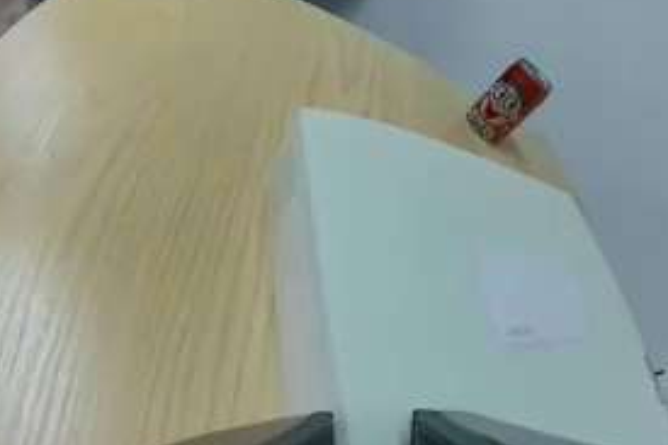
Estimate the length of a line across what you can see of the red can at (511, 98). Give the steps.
Physical size: about 9.5 cm
Edges: (476, 134), (540, 70)
Size in pixels = sqrt((540 - 476)^2 + (134 - 70)^2) = 91 px
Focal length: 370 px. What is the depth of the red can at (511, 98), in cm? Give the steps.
Distance from the camera = focal length * physical size / size in pixels = 370 * 9.5 / 91 = 38.6 cm
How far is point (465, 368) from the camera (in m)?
0.131
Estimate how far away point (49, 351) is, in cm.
11.0
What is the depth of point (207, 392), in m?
0.135
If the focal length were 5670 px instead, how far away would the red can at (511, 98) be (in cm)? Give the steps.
Distance from the camera = focal length * physical size / size in pixels = 5670 * 9.5 / 91 = 591.9 cm
